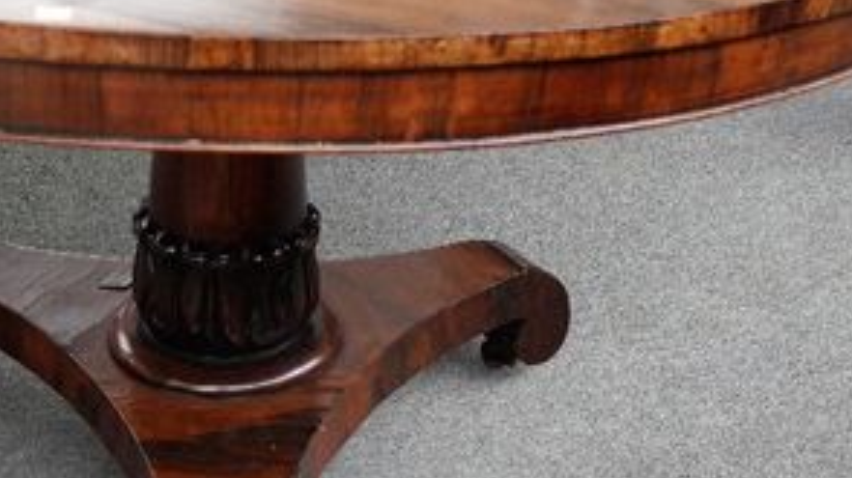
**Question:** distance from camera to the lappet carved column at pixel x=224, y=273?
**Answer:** 2.552 meters

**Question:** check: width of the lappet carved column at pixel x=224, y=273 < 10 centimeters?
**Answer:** nope

